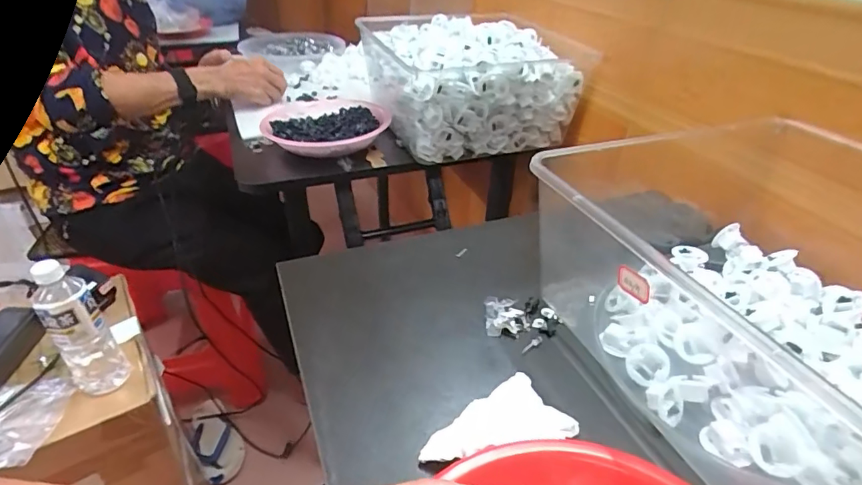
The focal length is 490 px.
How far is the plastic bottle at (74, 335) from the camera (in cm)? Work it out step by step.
Edge pixels: (42, 260), (114, 391)
Actual size ~ 19.9 cm
Apparent size = sqrt((114 - 42)**2 + (391 - 260)**2) = 149 px
Distance = focal length * actual size / apparent size = 490 * 19.9 / 149 = 65.4 cm
